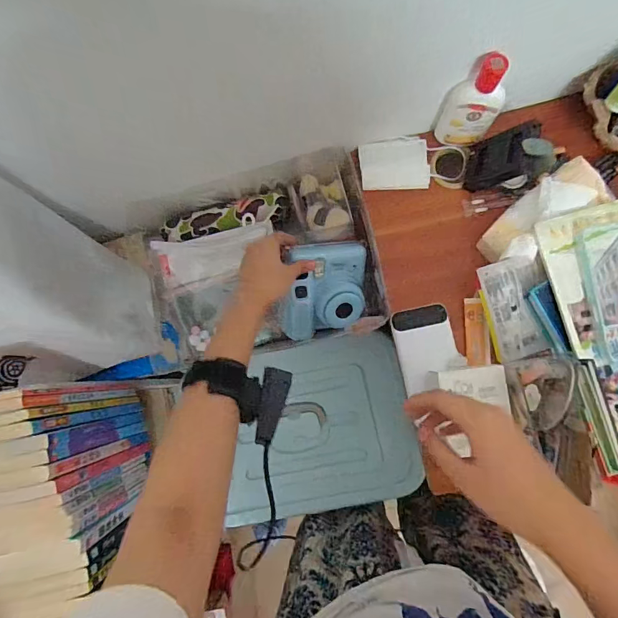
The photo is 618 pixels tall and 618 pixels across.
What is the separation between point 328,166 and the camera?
1.846 ft

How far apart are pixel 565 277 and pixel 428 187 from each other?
0.619 ft

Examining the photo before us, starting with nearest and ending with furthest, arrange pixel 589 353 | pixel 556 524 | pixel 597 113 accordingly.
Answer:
pixel 556 524 < pixel 589 353 < pixel 597 113

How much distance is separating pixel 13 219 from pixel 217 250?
0.214m

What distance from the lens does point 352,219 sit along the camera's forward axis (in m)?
0.517

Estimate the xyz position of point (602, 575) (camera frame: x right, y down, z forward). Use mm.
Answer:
(172, 156, 237)

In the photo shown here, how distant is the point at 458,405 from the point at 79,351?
1.452ft

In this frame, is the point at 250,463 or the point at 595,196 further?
the point at 250,463

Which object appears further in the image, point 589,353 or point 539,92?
point 539,92

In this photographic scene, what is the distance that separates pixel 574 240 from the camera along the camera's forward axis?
0.433m

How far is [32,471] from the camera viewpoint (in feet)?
1.429

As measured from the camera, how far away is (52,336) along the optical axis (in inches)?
18.29

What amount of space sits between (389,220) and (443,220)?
67 millimetres

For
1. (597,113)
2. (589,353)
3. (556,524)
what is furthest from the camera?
(597,113)

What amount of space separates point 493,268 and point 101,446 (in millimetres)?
506

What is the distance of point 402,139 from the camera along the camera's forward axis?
0.522 metres

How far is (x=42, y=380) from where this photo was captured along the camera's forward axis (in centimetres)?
48.4

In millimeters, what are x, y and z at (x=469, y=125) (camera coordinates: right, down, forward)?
(184, -210, 462)

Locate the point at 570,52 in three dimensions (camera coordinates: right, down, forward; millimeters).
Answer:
(315, -309, 486)

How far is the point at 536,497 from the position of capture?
0.848 feet

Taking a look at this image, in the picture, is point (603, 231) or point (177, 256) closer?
point (603, 231)

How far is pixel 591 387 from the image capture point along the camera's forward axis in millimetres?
387

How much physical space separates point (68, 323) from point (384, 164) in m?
0.428
